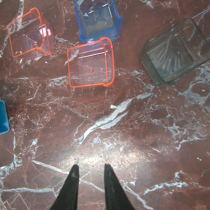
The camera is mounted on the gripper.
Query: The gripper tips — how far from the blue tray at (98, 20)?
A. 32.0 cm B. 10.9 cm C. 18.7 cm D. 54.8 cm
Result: C. 18.7 cm
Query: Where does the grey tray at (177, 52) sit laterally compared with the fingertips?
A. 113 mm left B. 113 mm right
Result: B. 113 mm right
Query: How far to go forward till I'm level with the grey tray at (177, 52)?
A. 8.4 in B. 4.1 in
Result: B. 4.1 in
